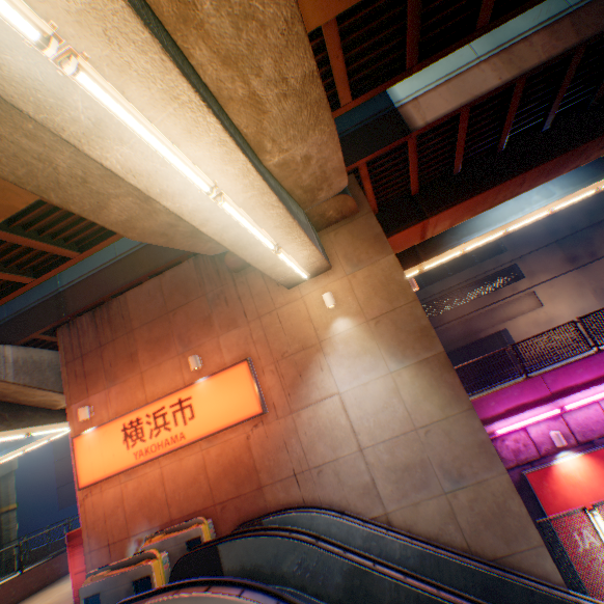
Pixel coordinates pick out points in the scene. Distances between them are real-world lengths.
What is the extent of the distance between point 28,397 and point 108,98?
15.2m

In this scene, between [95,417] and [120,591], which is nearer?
[120,591]

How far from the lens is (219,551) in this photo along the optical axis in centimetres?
692

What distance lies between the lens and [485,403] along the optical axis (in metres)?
11.7

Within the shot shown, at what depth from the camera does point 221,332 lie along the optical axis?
10.7 metres

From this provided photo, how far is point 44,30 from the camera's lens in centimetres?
274

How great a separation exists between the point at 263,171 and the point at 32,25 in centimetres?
325

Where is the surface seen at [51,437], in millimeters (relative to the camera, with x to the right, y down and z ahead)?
(-17709, 9552, 24530)

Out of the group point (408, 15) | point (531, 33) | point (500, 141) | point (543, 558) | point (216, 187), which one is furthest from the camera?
point (500, 141)

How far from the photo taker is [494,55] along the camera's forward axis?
9730mm

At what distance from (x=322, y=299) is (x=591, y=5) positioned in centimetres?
1162

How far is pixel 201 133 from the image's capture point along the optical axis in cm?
416

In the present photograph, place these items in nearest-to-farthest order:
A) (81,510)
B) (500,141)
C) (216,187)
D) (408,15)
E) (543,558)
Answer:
1. (216,187)
2. (408,15)
3. (543,558)
4. (81,510)
5. (500,141)

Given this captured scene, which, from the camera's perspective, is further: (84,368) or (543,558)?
(84,368)

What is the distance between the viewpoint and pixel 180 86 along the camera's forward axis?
11.6 feet

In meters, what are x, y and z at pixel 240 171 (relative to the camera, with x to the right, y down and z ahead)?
(-0.92, -1.97, 4.99)

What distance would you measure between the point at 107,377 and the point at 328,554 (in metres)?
9.23

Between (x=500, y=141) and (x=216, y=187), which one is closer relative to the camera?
(x=216, y=187)

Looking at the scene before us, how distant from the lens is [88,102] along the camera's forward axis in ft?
11.1

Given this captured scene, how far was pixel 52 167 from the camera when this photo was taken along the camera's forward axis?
15.1 feet

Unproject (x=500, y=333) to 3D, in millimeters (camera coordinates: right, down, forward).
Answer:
(19443, 3051, 31840)

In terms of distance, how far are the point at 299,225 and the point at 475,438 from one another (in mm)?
6557

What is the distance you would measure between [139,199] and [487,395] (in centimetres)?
1225
